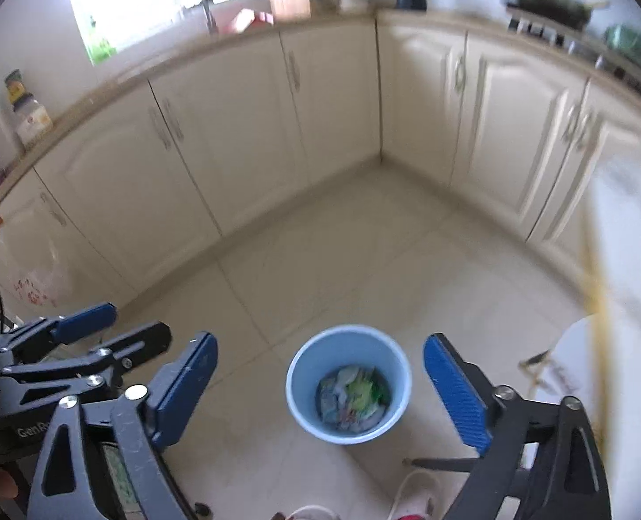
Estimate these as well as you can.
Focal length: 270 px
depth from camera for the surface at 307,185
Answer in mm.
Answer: 1100 mm
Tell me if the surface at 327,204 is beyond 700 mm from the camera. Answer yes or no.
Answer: yes
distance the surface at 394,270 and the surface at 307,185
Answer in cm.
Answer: 50 cm
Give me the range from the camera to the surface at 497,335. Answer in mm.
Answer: 678 mm
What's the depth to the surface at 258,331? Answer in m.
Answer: 0.80 m
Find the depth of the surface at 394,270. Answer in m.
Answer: 0.88 m
